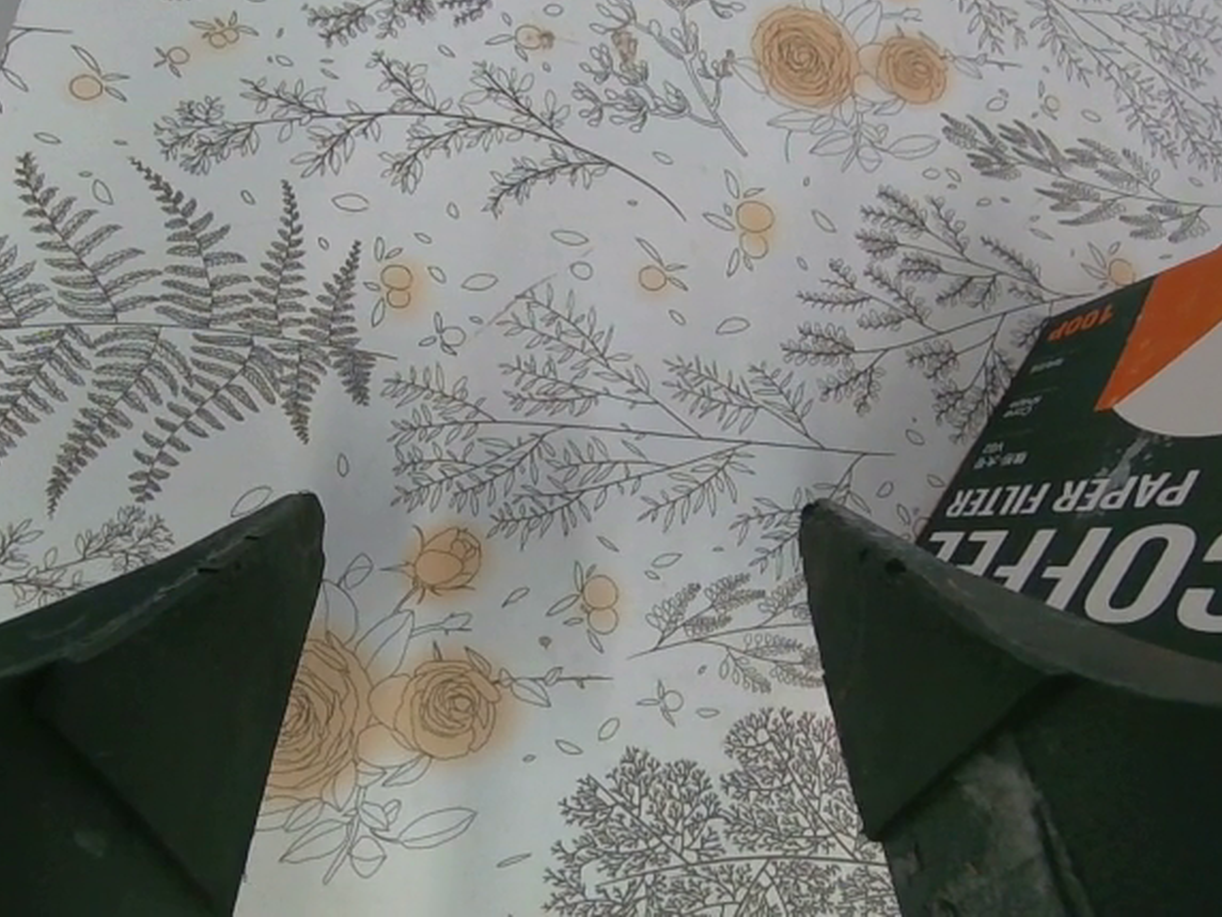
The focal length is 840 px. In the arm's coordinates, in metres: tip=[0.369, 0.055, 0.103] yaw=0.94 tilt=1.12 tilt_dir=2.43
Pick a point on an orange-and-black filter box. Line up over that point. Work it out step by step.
Orange-and-black filter box: pixel (1099, 499)
Spot straight below the gripper: (503, 557)
Gap right in the picture ≈ 0.139 m
Gap up in the picture ≈ 0.013 m
Picture right, in the arm's axes = (cos(yaw), sin(yaw)) = (cos(0.94), sin(0.94)) = (0.590, 0.808)
Picture up, in the arm's axes = (-sin(yaw), cos(yaw)) = (-0.808, 0.590)
Move = gap right × picture right + gap up × picture up = 0.139 × (0.590, 0.808) + 0.013 × (-0.808, 0.590) = (0.072, 0.120) m
New position = tip + move = (0.369, 0.055) + (0.072, 0.120) = (0.441, 0.175) m
Length of the move = √(0.072² + 0.120²) = 0.140 m
Lined up already (within 0.02 m)? 0.140 ≥ 0.02, so no
